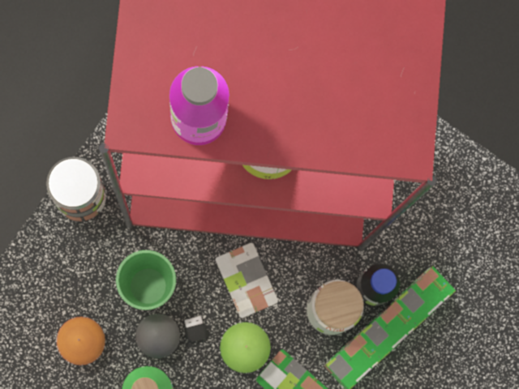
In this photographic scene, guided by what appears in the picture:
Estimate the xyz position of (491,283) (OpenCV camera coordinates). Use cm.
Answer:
(30.7, 11.8, 186.7)

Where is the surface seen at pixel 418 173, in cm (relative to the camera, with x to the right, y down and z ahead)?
(14.7, -2.0, 131.0)

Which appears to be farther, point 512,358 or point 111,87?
point 512,358

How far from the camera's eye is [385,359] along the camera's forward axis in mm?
1846

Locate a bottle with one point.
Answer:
(378,284)

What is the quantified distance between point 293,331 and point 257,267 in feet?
0.320

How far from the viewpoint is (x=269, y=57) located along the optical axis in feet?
4.329

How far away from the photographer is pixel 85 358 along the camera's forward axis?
5.843 ft

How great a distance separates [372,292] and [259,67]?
53.7 centimetres

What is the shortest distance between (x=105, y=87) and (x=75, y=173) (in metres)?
1.021

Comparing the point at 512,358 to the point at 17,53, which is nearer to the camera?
the point at 512,358

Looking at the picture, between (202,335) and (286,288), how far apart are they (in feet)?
0.418

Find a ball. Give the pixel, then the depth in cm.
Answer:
[157, 335], 177.9 cm

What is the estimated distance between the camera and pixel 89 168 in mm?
1741

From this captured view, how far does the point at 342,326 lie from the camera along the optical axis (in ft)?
5.708

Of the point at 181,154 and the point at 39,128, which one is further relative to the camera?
the point at 39,128

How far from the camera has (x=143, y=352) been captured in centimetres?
179.8

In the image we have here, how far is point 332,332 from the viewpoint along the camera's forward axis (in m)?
1.792

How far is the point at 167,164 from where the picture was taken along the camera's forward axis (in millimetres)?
1577
